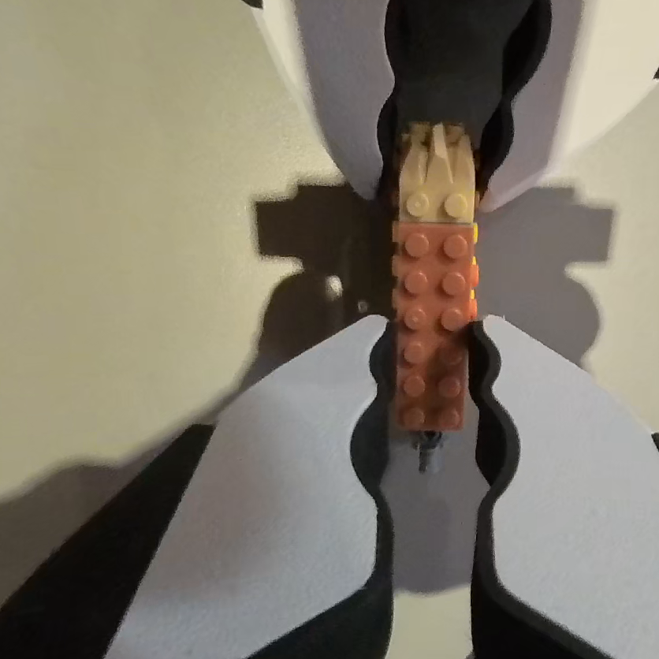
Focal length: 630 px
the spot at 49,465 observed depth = 22 cm
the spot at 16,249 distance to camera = 20 cm
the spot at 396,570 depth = 21 cm
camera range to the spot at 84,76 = 18 cm
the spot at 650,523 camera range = 7 cm
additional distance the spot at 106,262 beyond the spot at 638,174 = 3 cm
